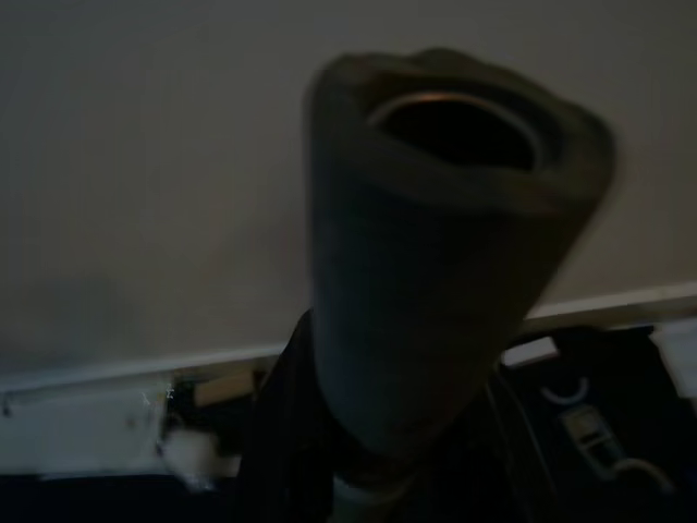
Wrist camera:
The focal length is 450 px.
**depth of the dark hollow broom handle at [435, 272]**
approx. 5.1 cm

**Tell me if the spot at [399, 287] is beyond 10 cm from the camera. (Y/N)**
N

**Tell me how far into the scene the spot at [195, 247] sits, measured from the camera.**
approx. 41.0 cm

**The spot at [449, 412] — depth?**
approx. 6.5 cm

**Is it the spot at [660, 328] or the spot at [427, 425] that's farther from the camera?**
the spot at [660, 328]

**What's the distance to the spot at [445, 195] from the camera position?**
approx. 4.7 cm

